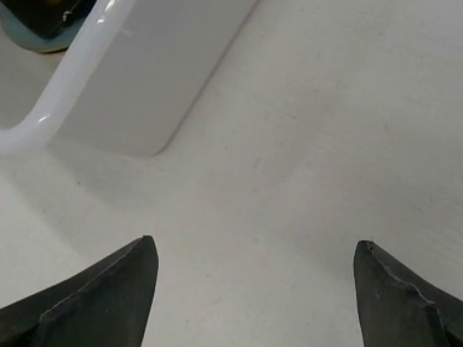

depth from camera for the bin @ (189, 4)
30.8 centimetres
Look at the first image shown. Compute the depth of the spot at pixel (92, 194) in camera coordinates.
41.3 centimetres
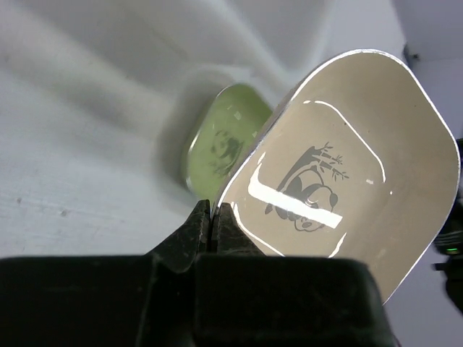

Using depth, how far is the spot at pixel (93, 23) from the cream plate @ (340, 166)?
22.2 centimetres
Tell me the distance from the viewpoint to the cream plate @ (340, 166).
19.8 centimetres
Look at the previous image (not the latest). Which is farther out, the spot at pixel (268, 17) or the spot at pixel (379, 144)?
the spot at pixel (268, 17)
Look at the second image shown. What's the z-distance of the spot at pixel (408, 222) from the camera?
20.3 centimetres
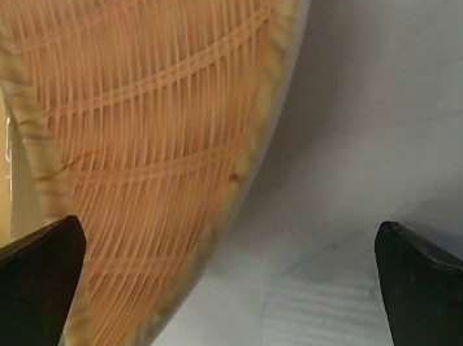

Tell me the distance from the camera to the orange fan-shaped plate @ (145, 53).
21.7 centimetres
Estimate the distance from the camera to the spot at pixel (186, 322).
23.3 centimetres
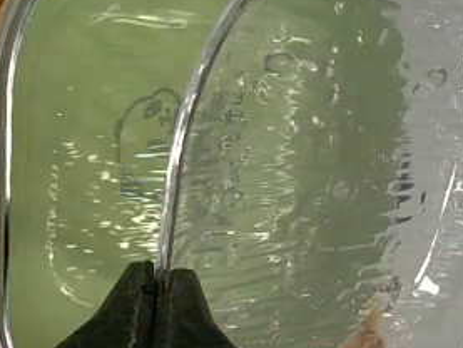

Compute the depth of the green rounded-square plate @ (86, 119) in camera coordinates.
17.4 centimetres
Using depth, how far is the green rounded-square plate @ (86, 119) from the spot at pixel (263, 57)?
5.0 centimetres
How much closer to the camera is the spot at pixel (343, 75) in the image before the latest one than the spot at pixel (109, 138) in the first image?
17.1 centimetres
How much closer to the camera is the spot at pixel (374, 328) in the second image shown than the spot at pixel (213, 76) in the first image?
35.0 centimetres
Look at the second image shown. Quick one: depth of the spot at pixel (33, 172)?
21.9 centimetres
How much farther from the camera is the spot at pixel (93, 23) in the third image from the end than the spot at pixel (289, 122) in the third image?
5.2 centimetres
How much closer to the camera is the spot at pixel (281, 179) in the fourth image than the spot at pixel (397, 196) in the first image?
9.0 centimetres
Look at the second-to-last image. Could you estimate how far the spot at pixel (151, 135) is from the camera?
21.3 centimetres
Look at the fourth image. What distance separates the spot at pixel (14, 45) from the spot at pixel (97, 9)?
2.8 centimetres
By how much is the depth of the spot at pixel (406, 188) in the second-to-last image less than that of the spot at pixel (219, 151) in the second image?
20.1 centimetres
